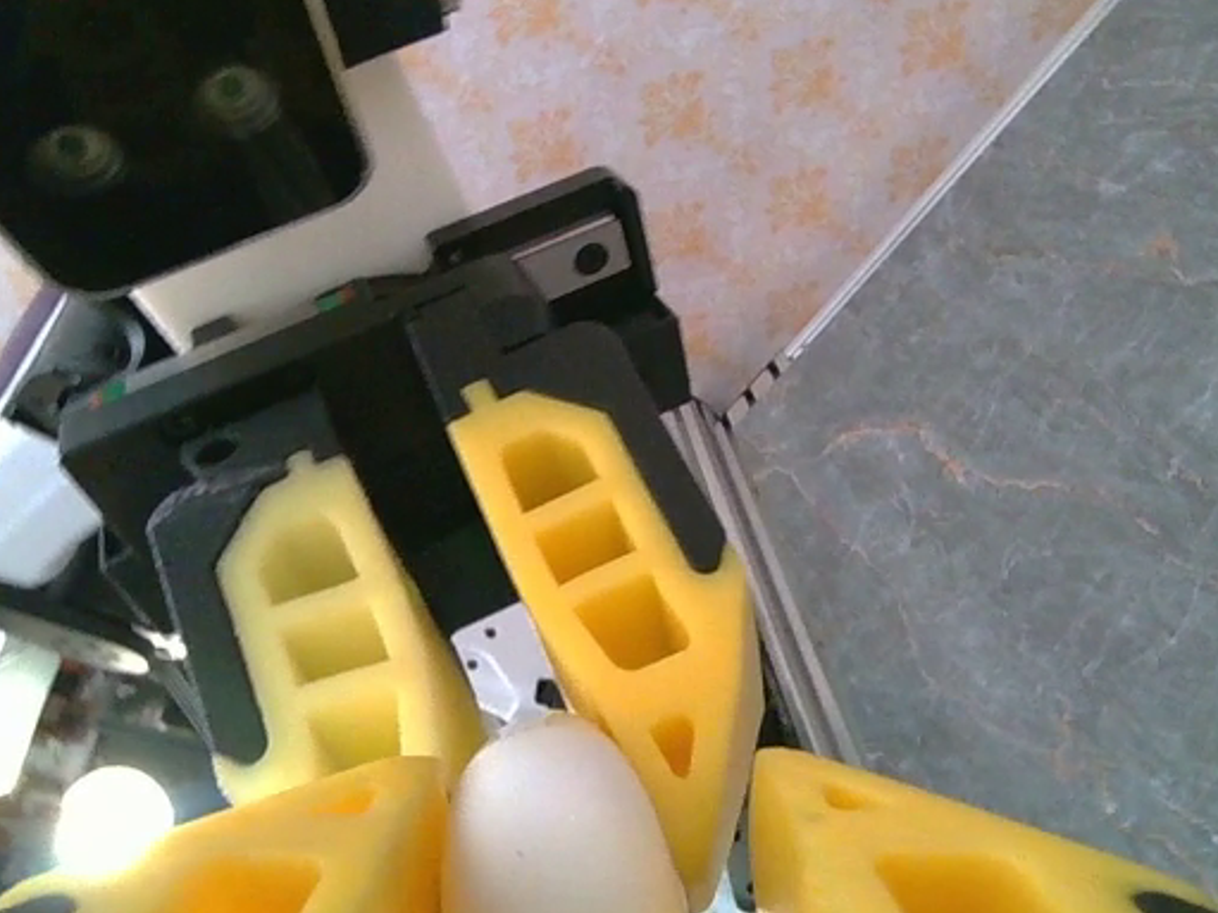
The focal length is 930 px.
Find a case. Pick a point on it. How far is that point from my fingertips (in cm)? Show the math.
Where the fingertips would meet: at (597, 793), depth: about 9.3 cm
Case: at (549, 880), depth: about 7.7 cm
Ahead = object depth - fingertip depth = 7.7 - 9.3 = -1.6 cm
Right of the fingertips: about -0.4 cm
Down from the fingertips: about 0.1 cm
Total distance = sqrt(ahead^2 + right^2 + down^2) = sqrt((-1.6)^2 + (-0.4)^2 + 0.1^2) = 1.7 cm
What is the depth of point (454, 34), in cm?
60.7
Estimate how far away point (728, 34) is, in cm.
62.9
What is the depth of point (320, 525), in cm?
11.5
